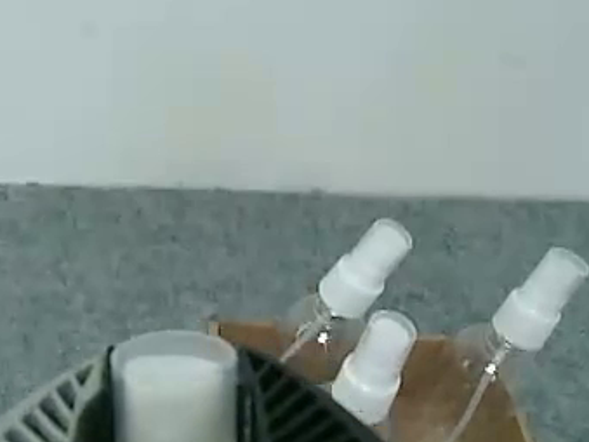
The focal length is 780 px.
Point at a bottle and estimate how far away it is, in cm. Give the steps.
Position in the image: (365, 385)
Opposite edges: (342, 365), (398, 378)
Span in pixels = √((398 - 342)² + (378 - 365)²) = 57 px
Actual span ≈ 2.2 cm
Depth = focal length × actual span / span in pixels = 780 × 2.2 / 57 = 30.1 cm
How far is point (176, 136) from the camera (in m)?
0.512
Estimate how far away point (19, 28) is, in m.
0.450
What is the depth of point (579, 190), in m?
0.577
